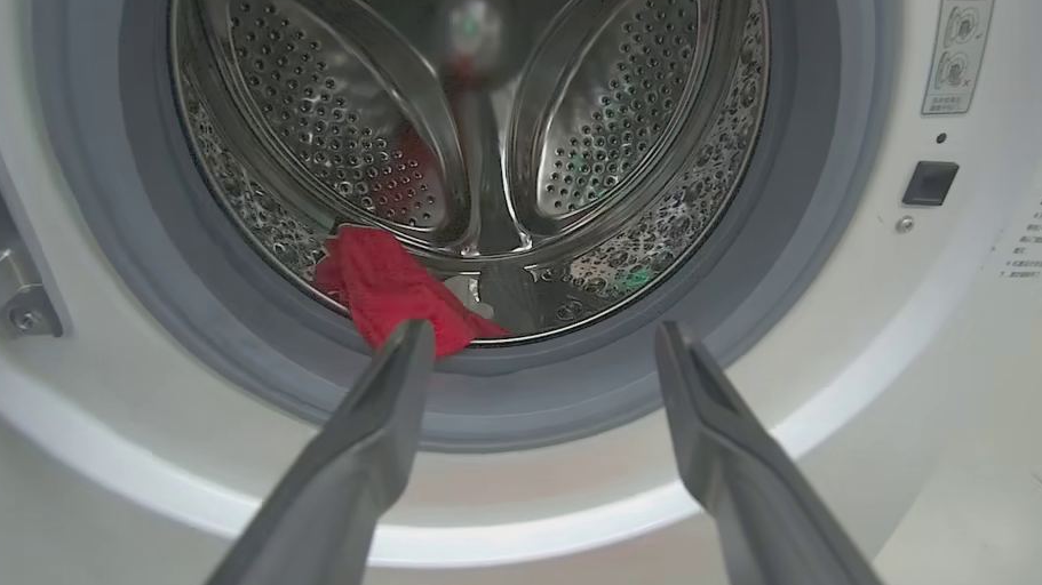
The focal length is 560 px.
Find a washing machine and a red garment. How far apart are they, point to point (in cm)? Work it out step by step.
Washing machine: pixel (252, 62), depth ≈ 48.1 cm
Red garment: pixel (374, 279), depth ≈ 33.6 cm
Difference in the image plane ≈ 24.1 cm
Depth difference = 48.1 − 33.6 = 14.5 cm
Total distance = √(difference in the image plane² + depth difference²) = √(24.1² + 14.5²) = 28.1 cm
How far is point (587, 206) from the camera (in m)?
0.586
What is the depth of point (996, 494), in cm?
67.2
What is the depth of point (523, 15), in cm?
50.8
